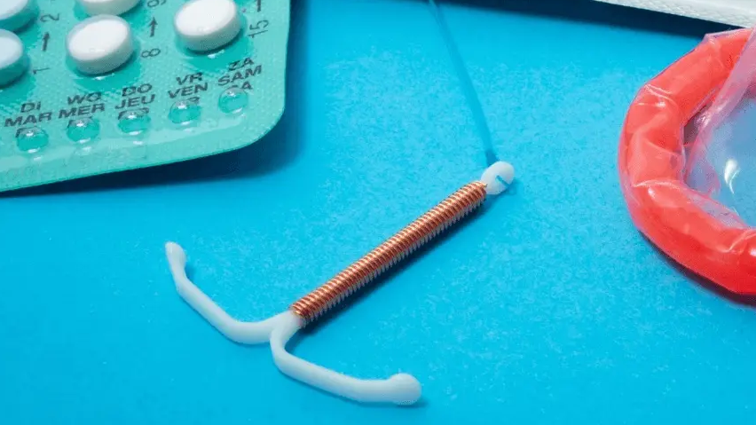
Give me the depth of the copper iud near [341, 293]. In centimetres, please. No need to be exact. Return JSON. -> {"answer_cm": 23}
What's the overall length of the copper iud near [341, 293]? In centimetres, please. No need to be exact. Return JSON. -> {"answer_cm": 3}
